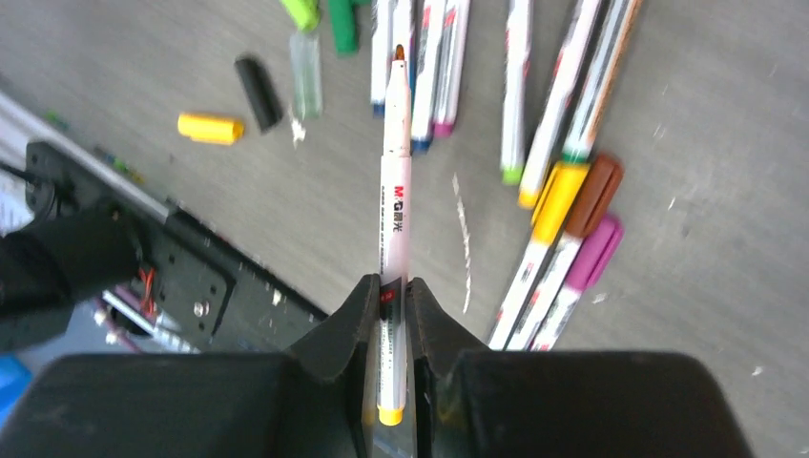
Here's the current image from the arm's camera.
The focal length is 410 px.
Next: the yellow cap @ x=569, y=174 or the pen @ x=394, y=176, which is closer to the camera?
It's the pen.
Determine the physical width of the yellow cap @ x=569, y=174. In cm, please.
I'd put it at 1.4 cm.
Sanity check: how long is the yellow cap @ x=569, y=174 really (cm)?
It's 4.0 cm long.
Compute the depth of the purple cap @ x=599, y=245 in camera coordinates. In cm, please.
19.4 cm or so.
